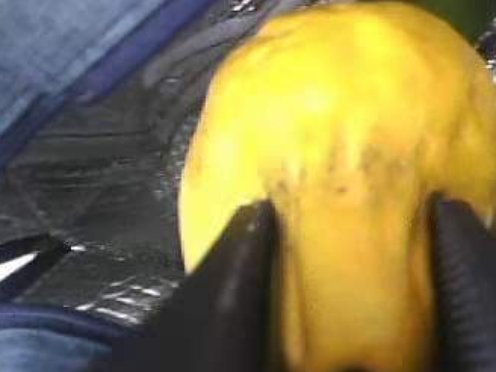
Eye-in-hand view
**Question:** In this picture, how far from the camera is the pear at x=347, y=195?
**Answer:** 4 inches.

